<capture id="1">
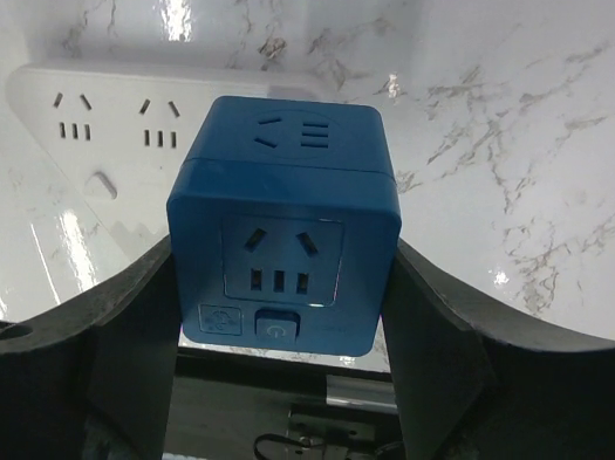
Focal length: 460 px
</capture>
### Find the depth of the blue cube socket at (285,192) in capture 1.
about 4.5 in

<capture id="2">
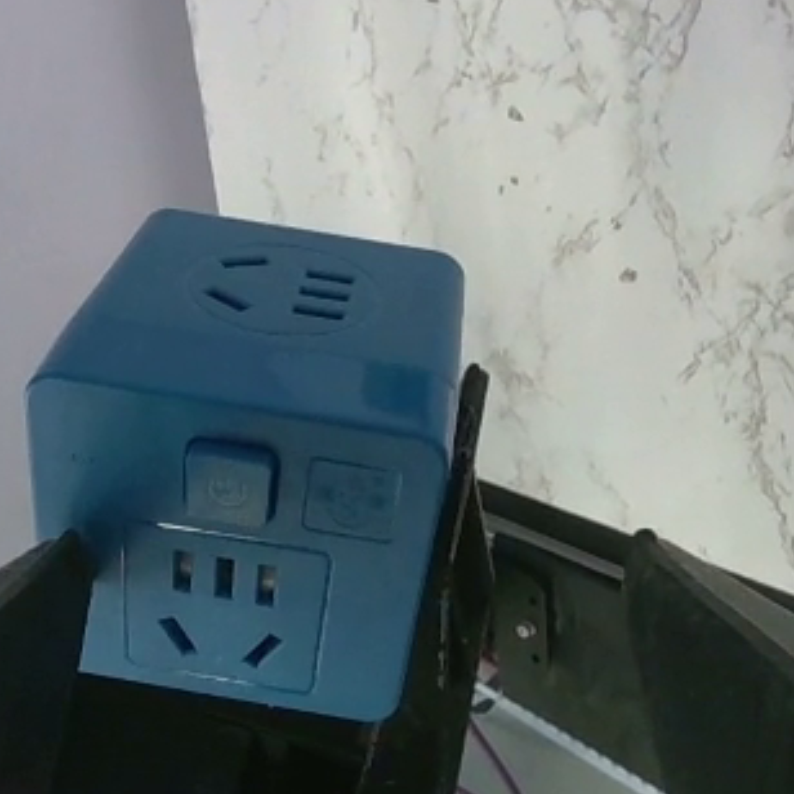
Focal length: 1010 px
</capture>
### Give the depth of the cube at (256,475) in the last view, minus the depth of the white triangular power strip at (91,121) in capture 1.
-2.9 in

